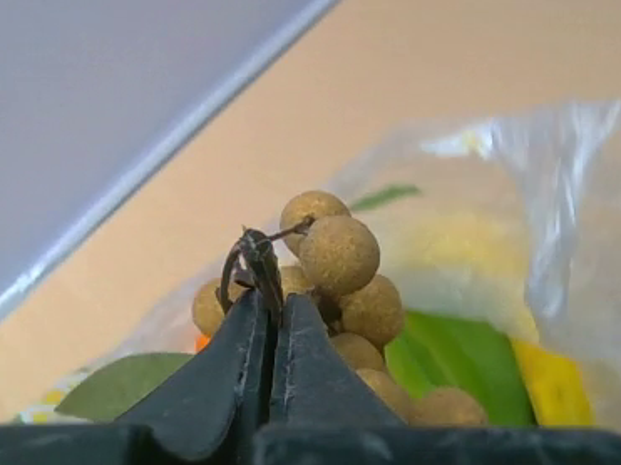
<question>Tell which is farther away: the spot at 362,402 or the spot at 451,49.</question>
<answer>the spot at 451,49</answer>
<question>Camera-to-spot at 161,82 range in cm?</question>
<answer>61.5 centimeters</answer>
<question>please estimate depth for the spot at 188,229
In cm, please.</question>
<answer>54.3 centimeters</answer>
<question>Who's closer to the camera, the spot at 220,380 or the spot at 22,66?</question>
<answer>the spot at 220,380</answer>
